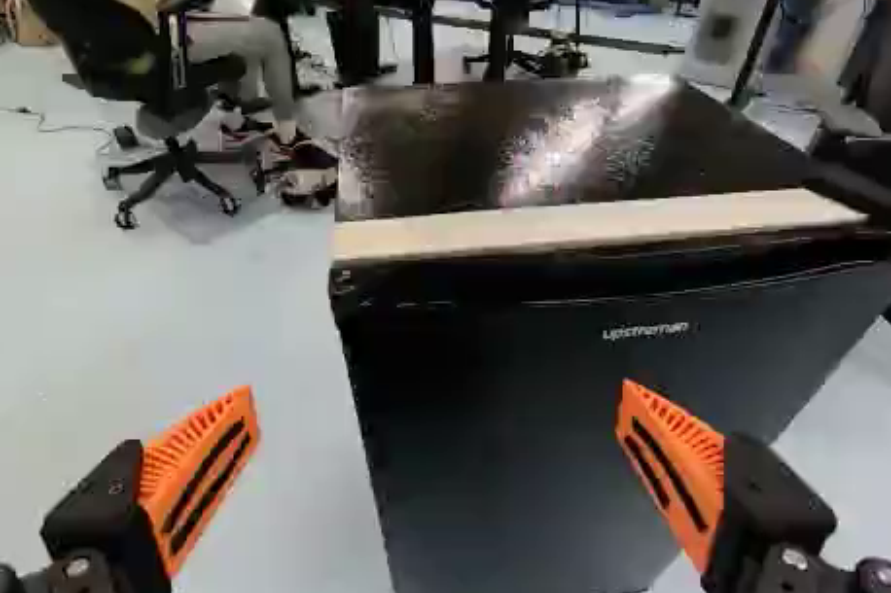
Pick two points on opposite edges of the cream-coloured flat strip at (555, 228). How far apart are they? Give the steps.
True size ≈ 41.3 cm
Edges: (332, 244), (848, 208)
Size in the image = √((848 - 332)² + (244 - 208)²) = 517 px
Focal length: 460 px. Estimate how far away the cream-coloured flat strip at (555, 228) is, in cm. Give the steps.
Distance = focal length · true size / size in the image = 460 · 41.3 / 517 = 36.7 cm
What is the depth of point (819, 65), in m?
2.715
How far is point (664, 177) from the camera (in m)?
0.414
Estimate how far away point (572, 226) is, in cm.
35.6
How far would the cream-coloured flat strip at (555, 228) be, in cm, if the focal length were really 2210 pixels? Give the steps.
Distance = focal length · true size / size in the image = 2210 · 41.3 / 517 = 176.5 cm
